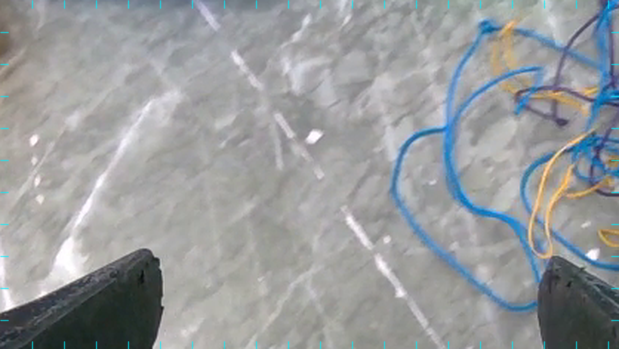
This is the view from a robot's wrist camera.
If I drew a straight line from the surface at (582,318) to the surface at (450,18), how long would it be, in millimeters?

250mm

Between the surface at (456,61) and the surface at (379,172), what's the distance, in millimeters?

75mm

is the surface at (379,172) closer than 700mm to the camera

yes

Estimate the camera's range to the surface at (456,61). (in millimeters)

326mm

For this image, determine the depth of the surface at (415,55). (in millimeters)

327mm

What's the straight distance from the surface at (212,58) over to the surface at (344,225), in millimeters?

107mm

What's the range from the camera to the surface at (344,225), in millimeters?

292mm

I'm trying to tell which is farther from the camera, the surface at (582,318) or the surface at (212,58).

the surface at (212,58)

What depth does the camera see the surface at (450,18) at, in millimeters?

335mm

